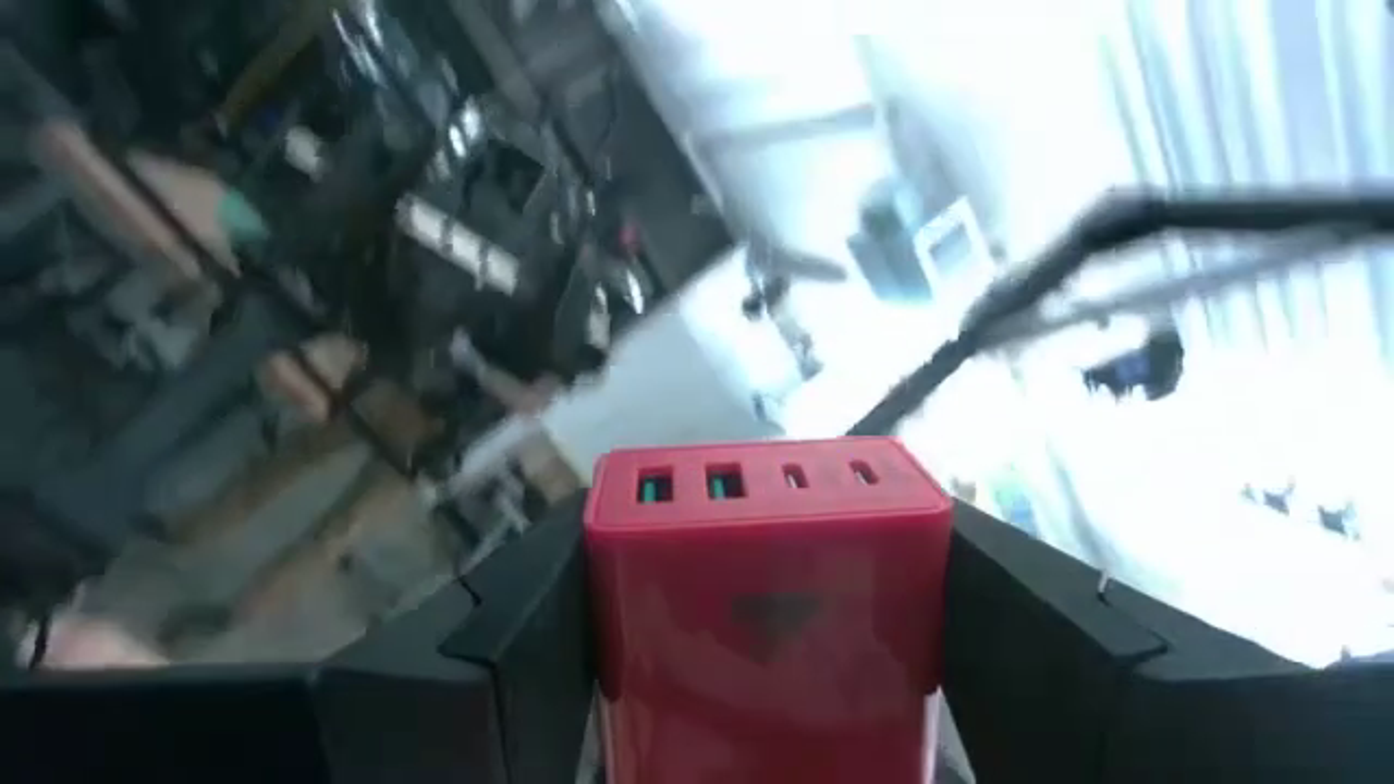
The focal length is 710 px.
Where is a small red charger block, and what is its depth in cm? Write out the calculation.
Location: (767, 545)
Edges: (595, 610), (942, 610)
Span in pixels = 942 - 595 = 347 px
Real span ~ 4.2 cm
Depth = focal length * real span / span in pixels = 710 * 4.2 / 347 = 8.6 cm
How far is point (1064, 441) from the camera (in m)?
2.454
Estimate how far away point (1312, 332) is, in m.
1.734
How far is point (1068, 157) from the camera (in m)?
1.903
